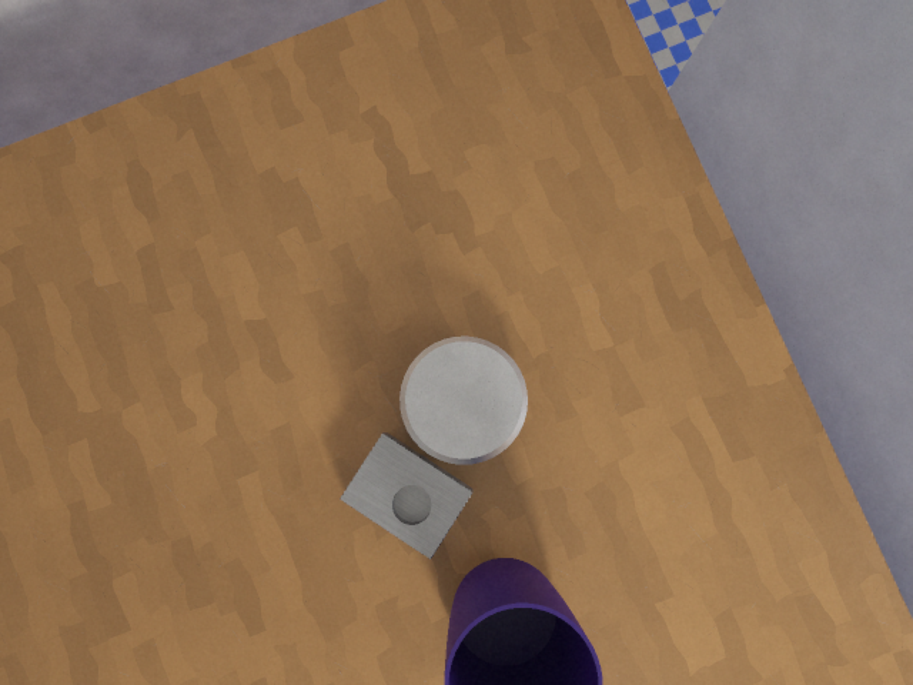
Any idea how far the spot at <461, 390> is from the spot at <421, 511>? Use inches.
3.4
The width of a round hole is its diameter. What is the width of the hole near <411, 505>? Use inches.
1.0
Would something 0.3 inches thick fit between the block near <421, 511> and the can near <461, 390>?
no
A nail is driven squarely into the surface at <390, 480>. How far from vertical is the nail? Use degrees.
0
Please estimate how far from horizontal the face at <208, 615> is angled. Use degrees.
0
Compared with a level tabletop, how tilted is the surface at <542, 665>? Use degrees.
87
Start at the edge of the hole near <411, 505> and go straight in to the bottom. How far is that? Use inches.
0.6
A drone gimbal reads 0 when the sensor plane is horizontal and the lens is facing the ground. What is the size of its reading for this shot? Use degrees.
6
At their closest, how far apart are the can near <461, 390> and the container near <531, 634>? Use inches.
2.6
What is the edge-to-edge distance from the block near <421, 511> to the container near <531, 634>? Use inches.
1.0
